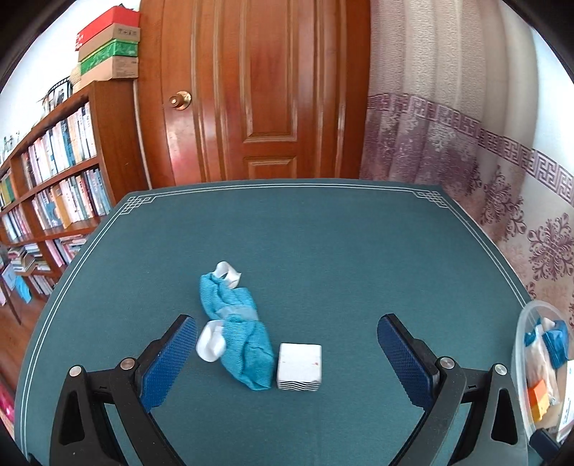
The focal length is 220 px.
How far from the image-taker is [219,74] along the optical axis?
20.89 inches

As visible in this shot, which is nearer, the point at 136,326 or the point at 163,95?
the point at 136,326

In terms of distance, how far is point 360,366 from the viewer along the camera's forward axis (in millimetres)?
165

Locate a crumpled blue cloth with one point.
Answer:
[240,333]

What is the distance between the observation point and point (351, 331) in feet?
0.629

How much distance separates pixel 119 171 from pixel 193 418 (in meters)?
0.775

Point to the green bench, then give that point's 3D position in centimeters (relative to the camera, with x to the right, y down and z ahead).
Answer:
(323, 251), at (4.3, -0.1, 27.4)

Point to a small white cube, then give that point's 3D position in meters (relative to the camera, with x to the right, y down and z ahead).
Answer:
[300,366], at (0.008, 0.080, 0.140)

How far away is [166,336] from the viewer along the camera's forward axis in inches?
3.26

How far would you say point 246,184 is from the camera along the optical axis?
41.8 centimetres

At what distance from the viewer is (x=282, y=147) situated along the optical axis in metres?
0.724

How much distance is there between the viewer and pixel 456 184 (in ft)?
1.366

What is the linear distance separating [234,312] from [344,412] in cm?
11.9

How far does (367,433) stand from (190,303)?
0.680 feet

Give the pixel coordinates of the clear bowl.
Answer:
(520,344)

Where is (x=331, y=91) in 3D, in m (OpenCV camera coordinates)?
(0.146, -0.551, 0.600)

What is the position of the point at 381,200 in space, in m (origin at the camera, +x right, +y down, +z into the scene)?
(0.171, -0.095, 0.378)

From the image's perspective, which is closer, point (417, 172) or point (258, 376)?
point (258, 376)

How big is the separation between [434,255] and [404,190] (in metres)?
0.211

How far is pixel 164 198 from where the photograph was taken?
1.282 ft

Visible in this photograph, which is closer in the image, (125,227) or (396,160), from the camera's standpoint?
(125,227)
